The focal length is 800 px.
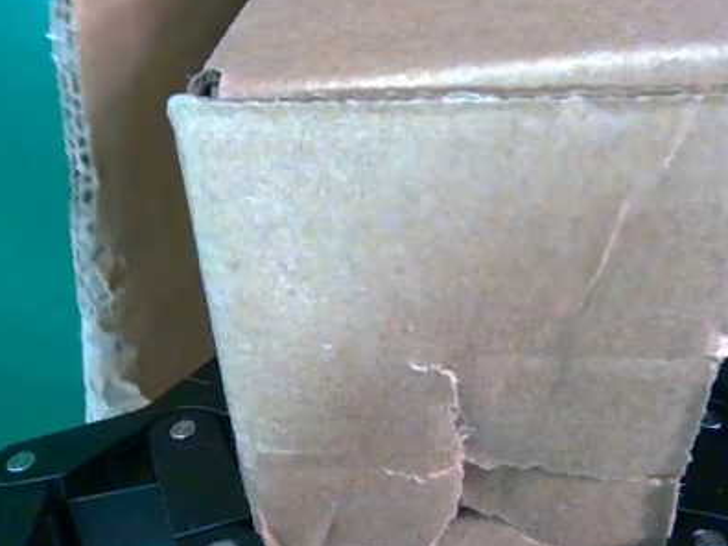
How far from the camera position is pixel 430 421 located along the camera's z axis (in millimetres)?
90

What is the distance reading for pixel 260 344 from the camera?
0.086 m

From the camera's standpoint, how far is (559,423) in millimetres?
90

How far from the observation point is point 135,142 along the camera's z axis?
171 millimetres

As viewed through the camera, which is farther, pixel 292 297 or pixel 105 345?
pixel 105 345

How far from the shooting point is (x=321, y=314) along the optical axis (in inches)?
3.29

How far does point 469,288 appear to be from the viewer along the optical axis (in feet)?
0.266

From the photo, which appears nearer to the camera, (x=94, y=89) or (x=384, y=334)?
(x=384, y=334)

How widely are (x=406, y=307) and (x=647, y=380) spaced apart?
0.092 ft

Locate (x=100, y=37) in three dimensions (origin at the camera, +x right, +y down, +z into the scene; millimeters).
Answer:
(-49, -44, 152)

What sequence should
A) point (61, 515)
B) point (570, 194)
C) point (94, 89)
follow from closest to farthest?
1. point (570, 194)
2. point (61, 515)
3. point (94, 89)

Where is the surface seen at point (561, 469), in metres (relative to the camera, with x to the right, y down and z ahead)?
(0.023, 0.023, 0.093)

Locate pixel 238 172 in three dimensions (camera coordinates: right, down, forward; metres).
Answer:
(-0.012, -0.009, 0.075)

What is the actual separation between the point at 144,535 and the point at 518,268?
73 mm

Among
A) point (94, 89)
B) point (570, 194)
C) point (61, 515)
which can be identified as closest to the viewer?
point (570, 194)

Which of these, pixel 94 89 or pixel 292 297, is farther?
pixel 94 89

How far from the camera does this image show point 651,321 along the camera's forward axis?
3.24 inches

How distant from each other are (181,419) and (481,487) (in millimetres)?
51

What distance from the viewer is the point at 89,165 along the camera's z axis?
158 mm

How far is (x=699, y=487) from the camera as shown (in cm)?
10.5

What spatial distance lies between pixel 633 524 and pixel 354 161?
0.058 m
